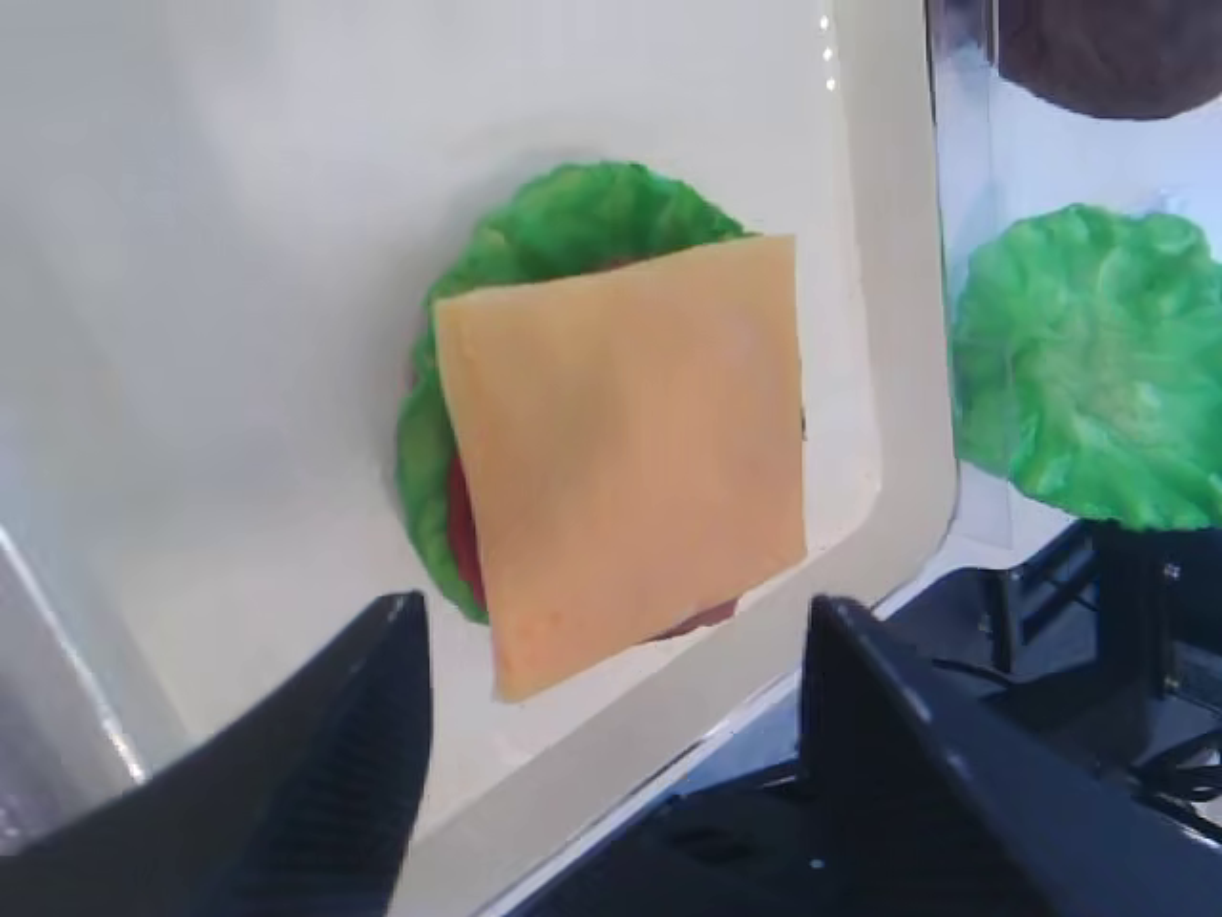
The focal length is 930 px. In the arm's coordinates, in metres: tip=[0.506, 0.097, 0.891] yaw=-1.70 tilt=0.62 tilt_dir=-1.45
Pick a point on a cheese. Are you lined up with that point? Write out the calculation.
Cheese: at (631, 449)
Going straight down, the gripper lands at: (330, 449)
Error right in the picture ≈ 0.050 m
Error up in the picture ≈ 0.002 m
Picture right, in the arm's axes = (cos(yaw), sin(yaw)) = (cos(-1.70), sin(-1.70)) = (-0.129, -0.992)
Picture up, in the arm's axes = (-sin(yaw), cos(yaw)) = (0.992, -0.129)
Move = error right · picture right + error up · picture up = 0.050 · (-0.129, -0.992) + 0.002 · (0.992, -0.129) = (-0.004, -0.050) m
New position = tip + move = (0.506, 0.097) + (-0.004, -0.050) = (0.502, 0.047) m
Length of the move = √((-0.004)² + (-0.050)²) = 0.050 m
Lined up (within 0.02 m)? 0.050 ≥ 0.02, so no
